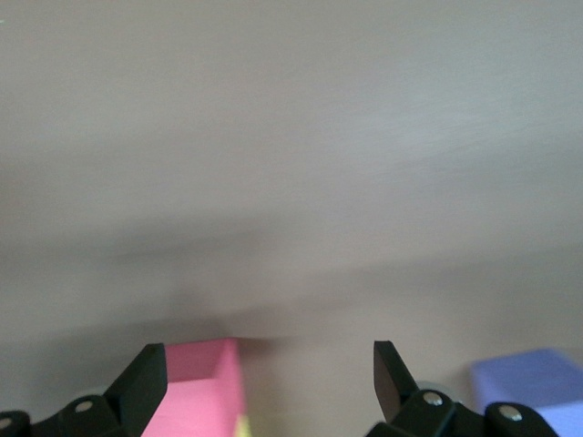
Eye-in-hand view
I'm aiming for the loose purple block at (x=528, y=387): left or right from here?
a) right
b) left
a)
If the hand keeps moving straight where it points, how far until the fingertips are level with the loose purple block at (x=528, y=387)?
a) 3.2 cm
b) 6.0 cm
b)
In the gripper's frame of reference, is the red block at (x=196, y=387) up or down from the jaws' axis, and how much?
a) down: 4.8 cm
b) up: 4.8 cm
a)
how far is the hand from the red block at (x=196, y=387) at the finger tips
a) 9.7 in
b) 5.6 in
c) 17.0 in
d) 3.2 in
d)
